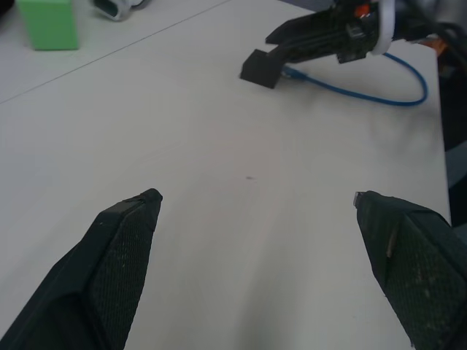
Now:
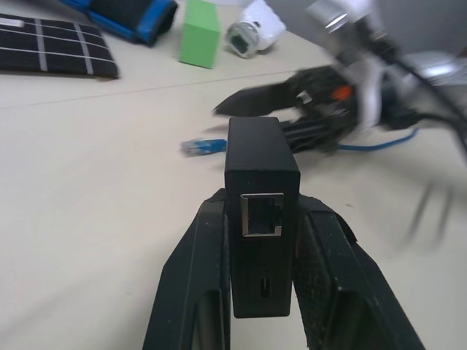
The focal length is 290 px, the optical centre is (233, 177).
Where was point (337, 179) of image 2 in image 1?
[240, 142]
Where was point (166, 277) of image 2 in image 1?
on the gripper
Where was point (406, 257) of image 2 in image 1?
[316, 205]
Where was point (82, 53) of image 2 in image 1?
out of view
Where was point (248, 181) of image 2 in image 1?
moved
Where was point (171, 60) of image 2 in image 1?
[26, 49]
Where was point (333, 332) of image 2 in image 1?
on the gripper
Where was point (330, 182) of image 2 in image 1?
[233, 149]
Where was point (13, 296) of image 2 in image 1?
out of view
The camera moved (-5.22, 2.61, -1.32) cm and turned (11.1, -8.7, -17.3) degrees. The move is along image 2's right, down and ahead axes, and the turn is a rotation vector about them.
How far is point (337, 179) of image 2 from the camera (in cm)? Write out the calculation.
In image 1: (240, 142)
Lens distortion: small
Without the rotation = (240, 142) rotated by (-11.1, 8.7, 17.3) degrees = (286, 208)
Disparity in x = 286 - 337 = -51 px
Pixels from centre = 286 - 233 = 53 px
Depth = (focal length · move right - pixels from centre · move ahead) / disparity = (290 · (-5.22) - 53 · (-1.32)) / (-51) = (-1513.8 - (-69.96)) / (-51) = -1443.84 / (-51) = 28.3 cm
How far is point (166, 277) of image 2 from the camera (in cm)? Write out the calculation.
In image 1: it moves with the camera, so can't triangulate
Estimated depth ≈ 6.2 cm
